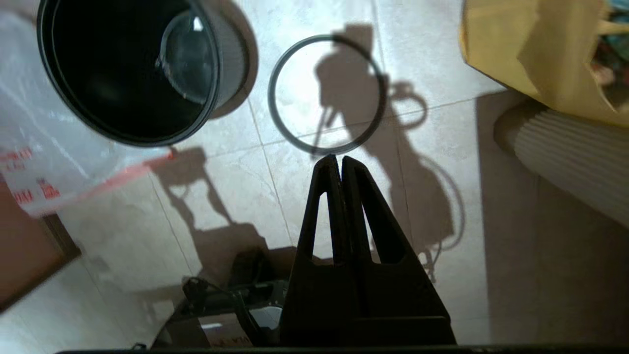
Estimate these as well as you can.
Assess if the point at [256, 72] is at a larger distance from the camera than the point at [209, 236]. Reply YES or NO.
NO
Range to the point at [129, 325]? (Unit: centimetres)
98
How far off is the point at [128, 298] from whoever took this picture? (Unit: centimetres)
94
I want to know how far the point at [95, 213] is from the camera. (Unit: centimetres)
85
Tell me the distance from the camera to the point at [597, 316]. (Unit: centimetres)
84
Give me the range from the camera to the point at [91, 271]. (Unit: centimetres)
91
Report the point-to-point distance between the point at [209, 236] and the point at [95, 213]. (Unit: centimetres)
31
